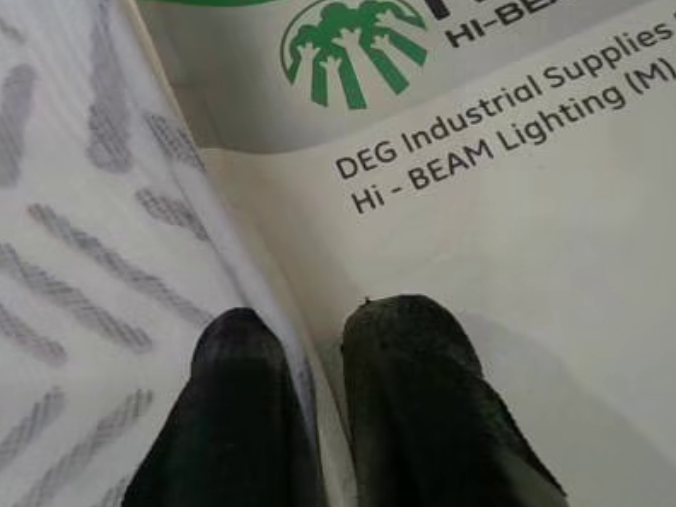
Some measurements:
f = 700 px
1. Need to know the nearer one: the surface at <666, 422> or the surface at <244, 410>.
The surface at <244, 410>.
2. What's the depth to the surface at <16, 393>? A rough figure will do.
About 4 in.
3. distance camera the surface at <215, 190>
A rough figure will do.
About 4 in.
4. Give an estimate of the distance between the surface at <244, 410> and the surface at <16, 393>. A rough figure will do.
About 2 in.
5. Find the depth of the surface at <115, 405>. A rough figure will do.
About 4 in.
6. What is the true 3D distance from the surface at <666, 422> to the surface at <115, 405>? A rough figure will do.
About 3 in.
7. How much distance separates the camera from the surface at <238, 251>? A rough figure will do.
About 4 in.
